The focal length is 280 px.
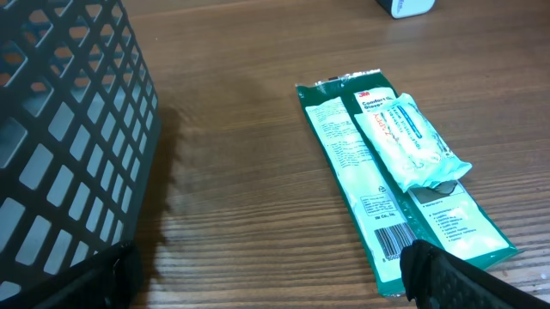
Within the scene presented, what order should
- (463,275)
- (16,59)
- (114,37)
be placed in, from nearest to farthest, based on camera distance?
(463,275) < (16,59) < (114,37)

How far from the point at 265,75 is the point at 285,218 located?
25.3 centimetres

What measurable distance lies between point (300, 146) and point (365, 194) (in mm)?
106

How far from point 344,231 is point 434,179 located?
0.109m

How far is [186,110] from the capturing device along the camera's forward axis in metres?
0.423

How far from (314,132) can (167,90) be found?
0.844 ft

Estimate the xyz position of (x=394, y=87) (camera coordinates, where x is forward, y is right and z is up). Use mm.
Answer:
(418, 178, 101)

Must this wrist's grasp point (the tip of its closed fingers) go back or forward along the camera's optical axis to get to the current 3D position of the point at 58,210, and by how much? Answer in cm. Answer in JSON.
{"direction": "forward", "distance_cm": 8.3}

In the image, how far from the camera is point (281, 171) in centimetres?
34.5

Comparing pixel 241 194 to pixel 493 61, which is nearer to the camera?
pixel 241 194

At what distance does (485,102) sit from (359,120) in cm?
19.0

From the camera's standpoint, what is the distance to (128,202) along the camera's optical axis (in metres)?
0.277

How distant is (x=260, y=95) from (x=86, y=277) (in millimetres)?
381

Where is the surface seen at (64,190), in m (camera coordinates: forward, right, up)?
(0.185, -0.142, -0.023)

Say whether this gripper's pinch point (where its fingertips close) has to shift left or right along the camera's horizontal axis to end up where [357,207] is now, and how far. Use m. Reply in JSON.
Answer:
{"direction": "right", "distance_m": 0.087}

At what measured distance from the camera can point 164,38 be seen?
1.812 feet

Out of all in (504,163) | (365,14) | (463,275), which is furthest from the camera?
(365,14)

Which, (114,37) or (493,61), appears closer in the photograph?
(114,37)

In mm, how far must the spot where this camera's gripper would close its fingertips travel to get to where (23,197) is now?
152

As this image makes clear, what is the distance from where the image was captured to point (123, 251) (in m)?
0.085

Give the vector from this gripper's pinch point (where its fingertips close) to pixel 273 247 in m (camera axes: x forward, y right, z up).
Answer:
(0.195, -0.001, -0.063)

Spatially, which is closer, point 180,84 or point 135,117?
point 135,117

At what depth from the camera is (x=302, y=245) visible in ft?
0.952

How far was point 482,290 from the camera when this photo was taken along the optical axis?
63mm

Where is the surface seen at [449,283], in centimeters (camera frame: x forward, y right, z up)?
(7.4, 4.7, -3.5)

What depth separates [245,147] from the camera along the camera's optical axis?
37.2 centimetres

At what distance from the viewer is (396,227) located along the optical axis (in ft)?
0.912
